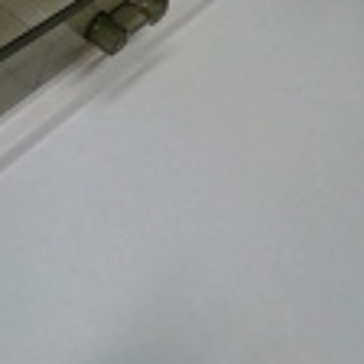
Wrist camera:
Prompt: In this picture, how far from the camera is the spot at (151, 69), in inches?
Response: Roughly 10 inches.

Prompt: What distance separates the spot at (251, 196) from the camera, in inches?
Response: 9 inches or so.

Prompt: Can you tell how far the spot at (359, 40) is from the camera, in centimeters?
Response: The camera is 30 centimeters from the spot at (359, 40).

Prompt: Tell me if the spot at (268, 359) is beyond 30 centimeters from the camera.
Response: no

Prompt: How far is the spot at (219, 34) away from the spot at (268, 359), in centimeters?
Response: Estimated: 13 centimeters.

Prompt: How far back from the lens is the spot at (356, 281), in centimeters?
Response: About 22 centimeters from the camera.

